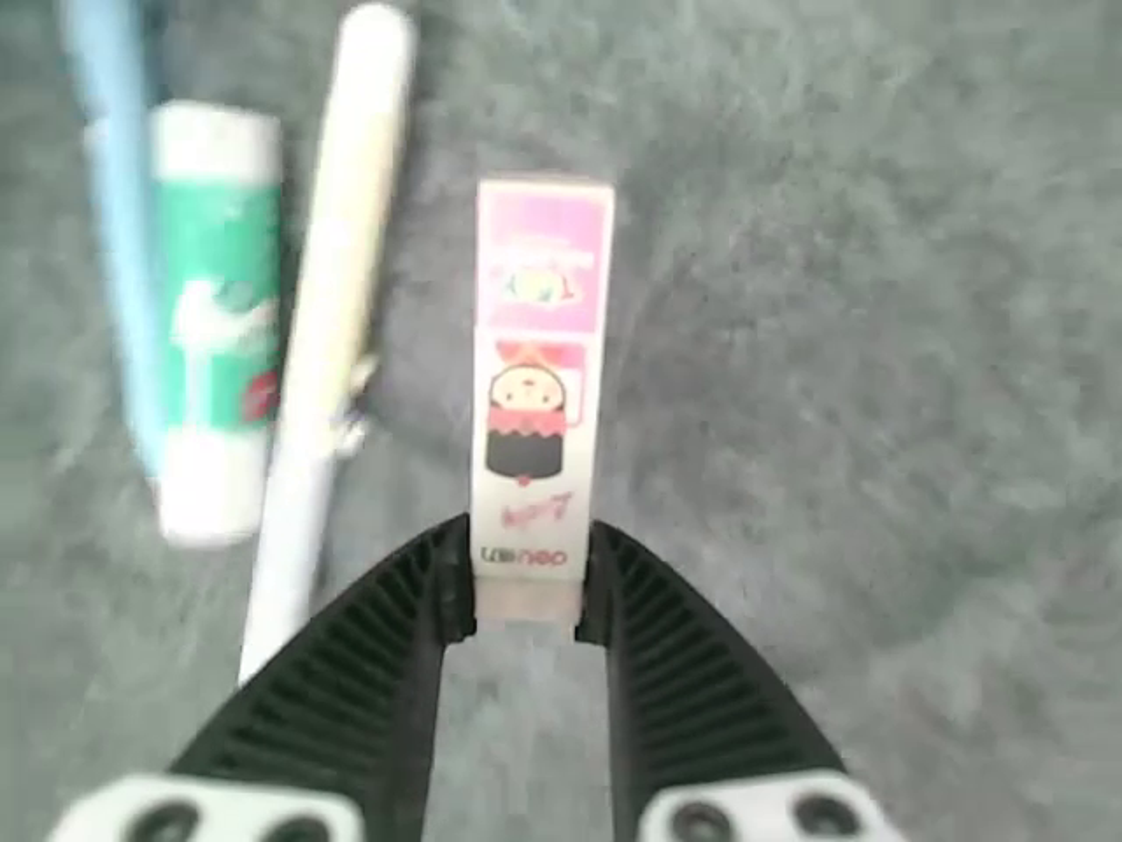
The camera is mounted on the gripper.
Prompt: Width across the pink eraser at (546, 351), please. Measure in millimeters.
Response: My estimate is 19 mm.

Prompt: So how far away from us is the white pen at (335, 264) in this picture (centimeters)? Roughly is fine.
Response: It's 15 cm away.

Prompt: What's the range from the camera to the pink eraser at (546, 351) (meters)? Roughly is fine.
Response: 0.12 m.

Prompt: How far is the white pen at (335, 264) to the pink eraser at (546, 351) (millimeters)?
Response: My estimate is 60 mm.

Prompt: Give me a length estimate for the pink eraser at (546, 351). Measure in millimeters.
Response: 68 mm end to end.

